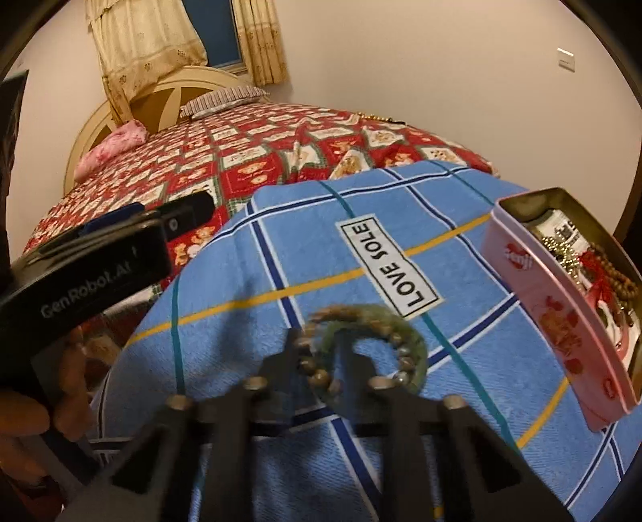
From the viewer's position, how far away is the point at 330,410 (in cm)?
10.9

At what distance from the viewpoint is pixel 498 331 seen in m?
0.123

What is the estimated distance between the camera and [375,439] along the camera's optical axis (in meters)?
0.095

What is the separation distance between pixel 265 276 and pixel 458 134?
1.456 m

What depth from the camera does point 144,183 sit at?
1.383 feet

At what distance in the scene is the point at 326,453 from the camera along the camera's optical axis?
93mm

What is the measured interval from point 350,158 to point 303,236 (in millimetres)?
178

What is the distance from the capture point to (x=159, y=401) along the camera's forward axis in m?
0.107

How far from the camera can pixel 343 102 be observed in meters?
1.729

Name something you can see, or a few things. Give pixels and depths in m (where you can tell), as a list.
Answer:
- blue blanket [321, 249]: 0.179 m
- green bracelet [373, 341]
- pink tin [562, 321]

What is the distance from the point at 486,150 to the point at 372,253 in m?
1.324

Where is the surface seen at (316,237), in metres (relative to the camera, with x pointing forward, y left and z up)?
(0.185, -0.002, 0.028)

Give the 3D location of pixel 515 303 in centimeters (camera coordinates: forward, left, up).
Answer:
(13.4, -14.7, -2.1)

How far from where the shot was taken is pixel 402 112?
4.249 ft

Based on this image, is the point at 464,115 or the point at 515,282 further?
the point at 464,115

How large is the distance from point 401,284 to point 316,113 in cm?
73.8

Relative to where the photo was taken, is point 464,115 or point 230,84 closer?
point 464,115
